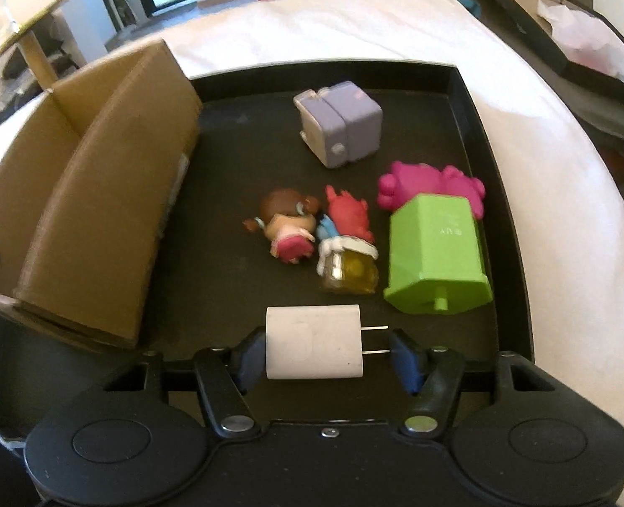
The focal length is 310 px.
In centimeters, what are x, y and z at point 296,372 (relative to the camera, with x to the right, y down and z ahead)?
(-0.6, 4.7, 11.7)

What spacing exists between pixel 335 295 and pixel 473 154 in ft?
0.476

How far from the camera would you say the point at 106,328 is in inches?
5.20

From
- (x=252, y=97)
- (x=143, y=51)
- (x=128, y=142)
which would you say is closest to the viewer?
(x=128, y=142)

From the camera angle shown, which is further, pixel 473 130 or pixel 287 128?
pixel 287 128

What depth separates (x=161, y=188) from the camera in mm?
183

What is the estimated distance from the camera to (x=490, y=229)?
6.76 inches

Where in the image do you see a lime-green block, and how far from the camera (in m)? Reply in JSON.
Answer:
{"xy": [437, 250], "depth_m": 0.131}

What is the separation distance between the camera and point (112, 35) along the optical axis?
6.490 feet

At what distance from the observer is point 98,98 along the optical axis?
202 millimetres

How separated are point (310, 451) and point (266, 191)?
0.606 ft

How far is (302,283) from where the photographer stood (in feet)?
0.586

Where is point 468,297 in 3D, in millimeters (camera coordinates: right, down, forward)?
(75, 21, 135)

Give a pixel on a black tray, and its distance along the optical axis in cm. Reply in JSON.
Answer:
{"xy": [468, 108], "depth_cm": 20.0}

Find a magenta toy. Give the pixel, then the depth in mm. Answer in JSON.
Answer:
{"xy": [409, 179], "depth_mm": 166}

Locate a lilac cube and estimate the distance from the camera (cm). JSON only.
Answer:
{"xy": [342, 125], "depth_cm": 18.1}

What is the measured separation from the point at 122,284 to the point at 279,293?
0.090 m

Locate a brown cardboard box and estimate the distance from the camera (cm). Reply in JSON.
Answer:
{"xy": [99, 217], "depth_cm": 13.1}

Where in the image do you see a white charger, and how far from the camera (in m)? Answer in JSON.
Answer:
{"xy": [313, 343], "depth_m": 0.120}

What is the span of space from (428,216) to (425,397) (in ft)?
0.316

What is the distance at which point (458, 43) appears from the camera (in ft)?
1.007

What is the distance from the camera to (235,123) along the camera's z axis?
253mm

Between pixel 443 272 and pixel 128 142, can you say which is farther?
pixel 128 142
